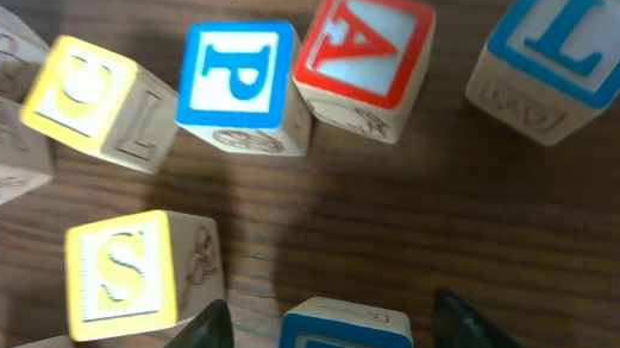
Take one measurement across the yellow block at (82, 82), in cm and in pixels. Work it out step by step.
Physical span ≈ 2.9 cm
Edges: (56, 138), (100, 47)
Span in pixels = sqrt((100 - 56)^2 + (138 - 47)^2) = 101 px
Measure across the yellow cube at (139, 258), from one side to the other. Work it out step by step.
Physical span ≈ 2.9 cm
Edges: (133, 216), (151, 330)
Span in pixels = sqrt((151 - 133)^2 + (330 - 216)^2) = 115 px
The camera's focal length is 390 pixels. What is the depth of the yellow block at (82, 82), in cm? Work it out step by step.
Depth = focal length * physical span / span in pixels = 390 * 2.9 / 101 = 11.2 cm
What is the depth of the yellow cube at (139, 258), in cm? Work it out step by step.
Depth = focal length * physical span / span in pixels = 390 * 2.9 / 115 = 9.8 cm
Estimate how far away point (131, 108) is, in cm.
11.2
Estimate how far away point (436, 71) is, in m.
0.124
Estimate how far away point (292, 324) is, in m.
0.089
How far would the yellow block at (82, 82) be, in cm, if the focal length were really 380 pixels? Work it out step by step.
Depth = focal length * physical span / span in pixels = 380 * 2.9 / 101 = 10.9 cm
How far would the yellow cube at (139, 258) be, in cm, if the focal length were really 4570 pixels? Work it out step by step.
Depth = focal length * physical span / span in pixels = 4570 * 2.9 / 115 = 115.2 cm
